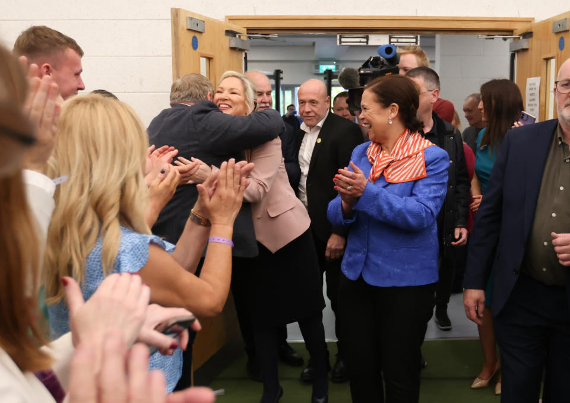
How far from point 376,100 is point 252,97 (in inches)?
27.0

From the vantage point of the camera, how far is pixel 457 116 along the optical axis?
15.2 ft

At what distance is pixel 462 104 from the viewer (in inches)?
249

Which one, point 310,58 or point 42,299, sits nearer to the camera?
point 42,299

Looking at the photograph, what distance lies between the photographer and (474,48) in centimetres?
619

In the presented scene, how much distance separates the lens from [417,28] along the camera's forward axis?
12.5 feet

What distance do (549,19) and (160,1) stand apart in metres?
2.52

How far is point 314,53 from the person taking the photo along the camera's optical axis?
622 inches

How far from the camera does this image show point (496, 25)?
12.6ft

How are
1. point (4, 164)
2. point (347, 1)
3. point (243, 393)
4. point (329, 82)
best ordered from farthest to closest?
point (329, 82), point (347, 1), point (243, 393), point (4, 164)

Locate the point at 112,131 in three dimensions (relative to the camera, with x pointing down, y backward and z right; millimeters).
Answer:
(-153, -1213, -378)

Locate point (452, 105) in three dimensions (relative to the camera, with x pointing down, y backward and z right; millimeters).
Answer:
(-649, -3736, 1127)

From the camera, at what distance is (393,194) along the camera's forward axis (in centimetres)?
196

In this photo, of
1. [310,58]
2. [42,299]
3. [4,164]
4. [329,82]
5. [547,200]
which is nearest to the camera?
[4,164]

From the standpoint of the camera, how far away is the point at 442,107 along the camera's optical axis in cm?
369

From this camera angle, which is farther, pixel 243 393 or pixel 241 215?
pixel 243 393

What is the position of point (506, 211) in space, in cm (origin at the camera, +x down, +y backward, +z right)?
(3, -188, 75)

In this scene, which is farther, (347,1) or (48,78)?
(347,1)

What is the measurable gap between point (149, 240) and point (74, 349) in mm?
455

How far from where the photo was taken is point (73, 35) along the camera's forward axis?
3.67 metres

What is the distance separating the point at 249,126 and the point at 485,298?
1.53m

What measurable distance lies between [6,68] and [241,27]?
3395 millimetres

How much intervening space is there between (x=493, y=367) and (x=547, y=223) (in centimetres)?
137
